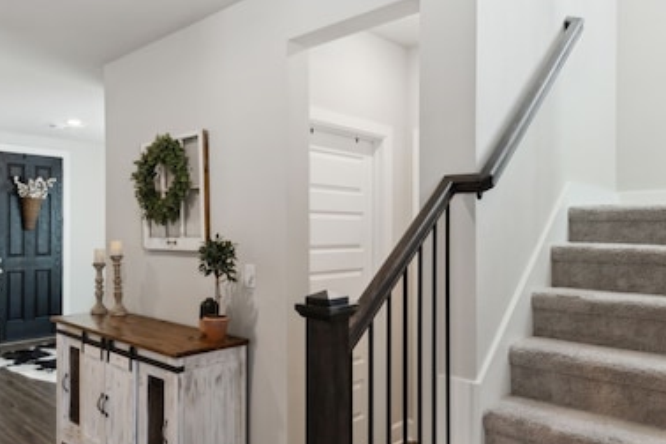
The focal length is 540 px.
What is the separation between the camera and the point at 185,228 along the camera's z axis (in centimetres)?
320

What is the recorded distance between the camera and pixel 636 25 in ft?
12.3

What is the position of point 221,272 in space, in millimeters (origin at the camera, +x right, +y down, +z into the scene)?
(-591, 264, 2764)

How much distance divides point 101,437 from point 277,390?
1.11 metres

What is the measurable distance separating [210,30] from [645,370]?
263 centimetres

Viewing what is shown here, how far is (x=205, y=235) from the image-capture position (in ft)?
9.97

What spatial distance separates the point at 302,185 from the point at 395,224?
49.5 inches

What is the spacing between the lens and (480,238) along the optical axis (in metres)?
2.02

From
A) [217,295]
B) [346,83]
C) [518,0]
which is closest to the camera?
[518,0]

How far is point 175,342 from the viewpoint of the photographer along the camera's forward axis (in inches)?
104

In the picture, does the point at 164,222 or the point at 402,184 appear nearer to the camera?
the point at 164,222

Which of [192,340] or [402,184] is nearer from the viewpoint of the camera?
[192,340]

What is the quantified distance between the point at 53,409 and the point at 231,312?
88.1 inches

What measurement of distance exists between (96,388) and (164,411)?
0.70 meters

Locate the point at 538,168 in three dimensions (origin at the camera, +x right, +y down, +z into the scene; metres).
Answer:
(0.89, -0.23, 2.56)

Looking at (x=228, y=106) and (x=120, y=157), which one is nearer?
(x=228, y=106)

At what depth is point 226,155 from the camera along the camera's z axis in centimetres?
298

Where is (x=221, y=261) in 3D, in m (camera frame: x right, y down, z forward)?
(-0.59, 0.21, 2.75)

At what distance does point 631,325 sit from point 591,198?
1.26 metres

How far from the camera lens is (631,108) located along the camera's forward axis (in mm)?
3754

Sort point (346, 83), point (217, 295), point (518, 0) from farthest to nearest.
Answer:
point (346, 83) > point (217, 295) > point (518, 0)

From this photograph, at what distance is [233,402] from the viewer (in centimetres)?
272

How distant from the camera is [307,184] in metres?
2.77
